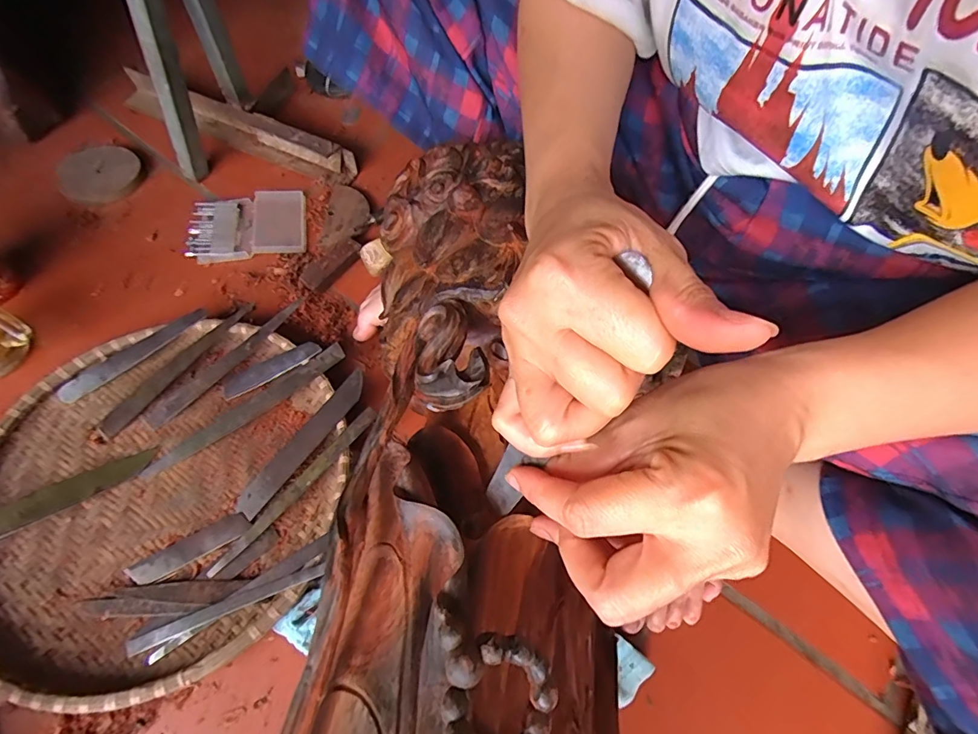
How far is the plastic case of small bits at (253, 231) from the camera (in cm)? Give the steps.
Endpoints: (187, 233), (306, 219)
Actual size ≈ 15.3 cm
Size in pixels = √((306 - 187)² + (233 - 219)²) = 120 px
Focal length ≈ 450 px
Distance from the camera = focal length × actual size / size in pixels = 450 × 15.3 / 120 = 57.4 cm
